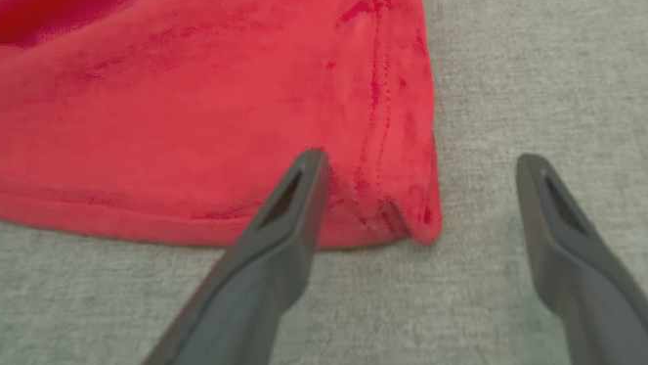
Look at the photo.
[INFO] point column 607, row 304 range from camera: 6cm
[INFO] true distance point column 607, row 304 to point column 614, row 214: 5cm
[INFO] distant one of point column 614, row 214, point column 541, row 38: Point column 541, row 38
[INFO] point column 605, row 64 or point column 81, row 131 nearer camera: Point column 605, row 64
